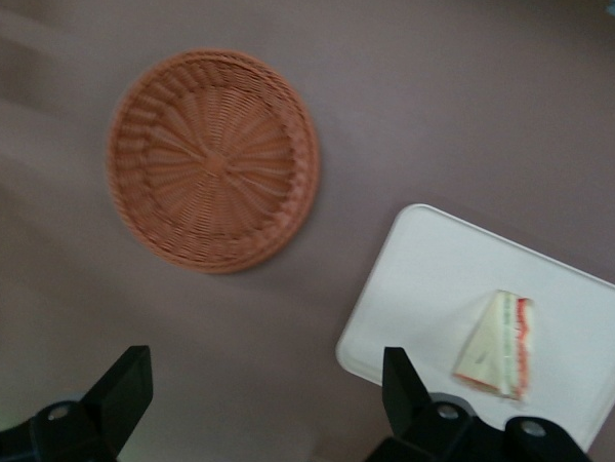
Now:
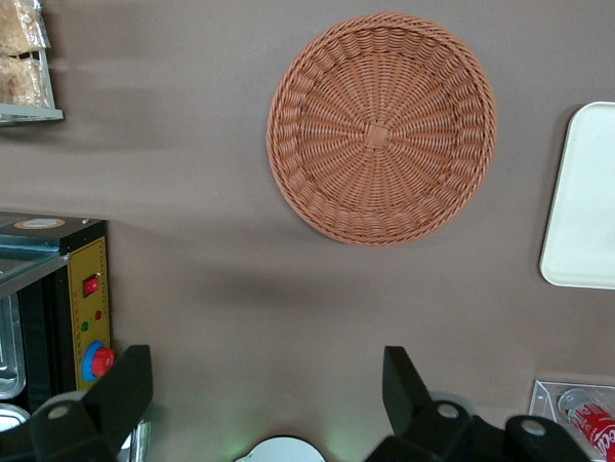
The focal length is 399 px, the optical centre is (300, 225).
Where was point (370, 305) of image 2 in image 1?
[170, 326]
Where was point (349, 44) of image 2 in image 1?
[212, 72]
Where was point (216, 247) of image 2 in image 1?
[47, 217]
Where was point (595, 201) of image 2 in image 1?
[406, 301]
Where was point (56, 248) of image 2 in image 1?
out of view
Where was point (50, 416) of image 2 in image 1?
on the gripper
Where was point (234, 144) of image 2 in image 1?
[94, 127]
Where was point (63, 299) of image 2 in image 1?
out of view
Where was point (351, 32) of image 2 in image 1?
[210, 61]
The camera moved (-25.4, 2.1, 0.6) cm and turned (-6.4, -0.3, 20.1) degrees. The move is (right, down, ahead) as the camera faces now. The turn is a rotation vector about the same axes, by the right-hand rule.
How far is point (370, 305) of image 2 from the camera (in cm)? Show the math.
In image 1: (170, 326)
Lens distortion: small
Corrected for the turn = (170, 326) rotated by (6.4, 0.3, -20.1) degrees = (210, 317)
Shift in x = 210 − 370 = -160 px
Pixels from centre = 210 − 300 = -90 px
Depth = (focal length × move right − pixels from centre × move ahead) / shift = (399 × (-25.4) − (-90) × 0.6) / (-160) = (-10134.6 − (-54)) / (-160) = -10080.6 / (-160) = 63.0 cm
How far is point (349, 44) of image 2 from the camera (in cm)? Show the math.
In image 1: (212, 72)
Lens distortion: small
Corrected for the turn = (212, 72) rotated by (6.4, 0.3, -20.1) degrees = (153, 62)
Shift in x = 153 − 349 = -196 px
Pixels from centre = 153 − 300 = -147 px
Depth = (focal length × move right − pixels from centre × move ahead) / shift = (399 × (-25.4) − (-147) × 0.6) / (-196) = (-10134.6 − (-88.2)) / (-196) = -10046.4 / (-196) = 51.3 cm
